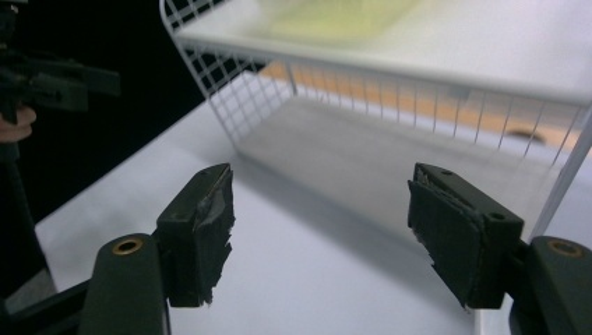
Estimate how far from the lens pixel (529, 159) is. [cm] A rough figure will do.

About 32 cm

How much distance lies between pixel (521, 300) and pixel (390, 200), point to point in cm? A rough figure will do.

About 28 cm

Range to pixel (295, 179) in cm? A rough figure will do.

About 40 cm

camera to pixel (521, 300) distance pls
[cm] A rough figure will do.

About 6 cm

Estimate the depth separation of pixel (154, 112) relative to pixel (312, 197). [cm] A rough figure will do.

About 79 cm

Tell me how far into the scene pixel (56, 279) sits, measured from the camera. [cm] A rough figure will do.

About 42 cm

